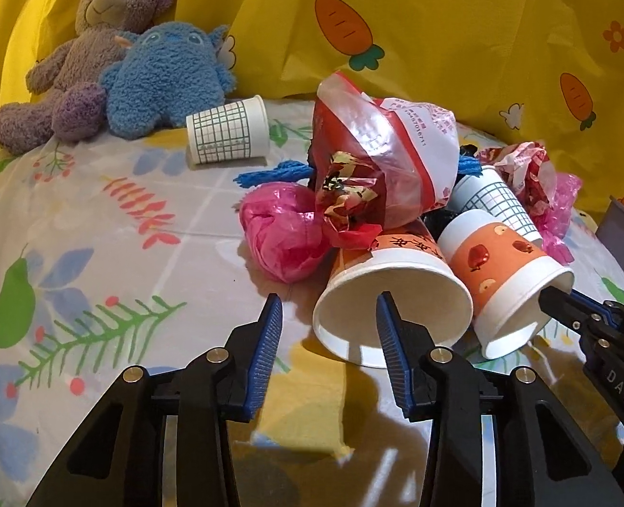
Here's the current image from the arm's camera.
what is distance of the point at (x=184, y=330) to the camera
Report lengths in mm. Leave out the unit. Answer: 145
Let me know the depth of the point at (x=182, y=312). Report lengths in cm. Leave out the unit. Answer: 15.2
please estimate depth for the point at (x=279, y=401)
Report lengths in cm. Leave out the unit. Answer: 12.6
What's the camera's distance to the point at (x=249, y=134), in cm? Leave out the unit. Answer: 25.2
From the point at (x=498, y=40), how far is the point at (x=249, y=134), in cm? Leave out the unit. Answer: 41.8
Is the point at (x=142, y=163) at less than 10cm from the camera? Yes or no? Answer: no
